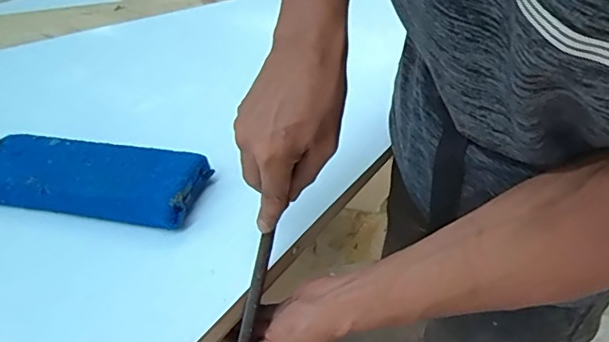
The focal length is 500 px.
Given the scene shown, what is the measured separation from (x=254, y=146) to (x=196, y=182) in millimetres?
179

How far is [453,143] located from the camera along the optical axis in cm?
42.4

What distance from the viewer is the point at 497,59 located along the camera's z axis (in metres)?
0.281

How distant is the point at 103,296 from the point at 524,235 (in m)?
0.353

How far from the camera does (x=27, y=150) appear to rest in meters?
0.546

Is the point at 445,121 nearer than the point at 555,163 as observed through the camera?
No

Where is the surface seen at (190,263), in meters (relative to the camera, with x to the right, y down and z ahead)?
(-0.108, 0.087, 0.468)

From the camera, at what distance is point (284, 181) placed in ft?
1.288

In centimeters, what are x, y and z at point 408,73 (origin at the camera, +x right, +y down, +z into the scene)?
(10.5, -9.8, 50.9)

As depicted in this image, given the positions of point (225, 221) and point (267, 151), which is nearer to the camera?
point (267, 151)

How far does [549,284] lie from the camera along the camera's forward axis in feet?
1.004

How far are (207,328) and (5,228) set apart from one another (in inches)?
9.95

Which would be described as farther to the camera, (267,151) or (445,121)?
(445,121)

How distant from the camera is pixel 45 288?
0.450 metres

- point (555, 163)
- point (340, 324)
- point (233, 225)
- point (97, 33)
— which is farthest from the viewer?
point (97, 33)

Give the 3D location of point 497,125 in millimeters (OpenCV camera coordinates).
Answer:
(121, -28, 318)

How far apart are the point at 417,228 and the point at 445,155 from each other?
24.4 cm

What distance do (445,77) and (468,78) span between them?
0.016 m

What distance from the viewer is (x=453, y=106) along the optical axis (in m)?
0.323

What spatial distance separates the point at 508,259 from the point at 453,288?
0.047 meters

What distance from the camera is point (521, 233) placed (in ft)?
1.054

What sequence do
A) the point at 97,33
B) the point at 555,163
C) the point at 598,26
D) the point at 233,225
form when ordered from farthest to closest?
the point at 97,33, the point at 233,225, the point at 555,163, the point at 598,26

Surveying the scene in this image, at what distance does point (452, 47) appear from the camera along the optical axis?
0.286 meters
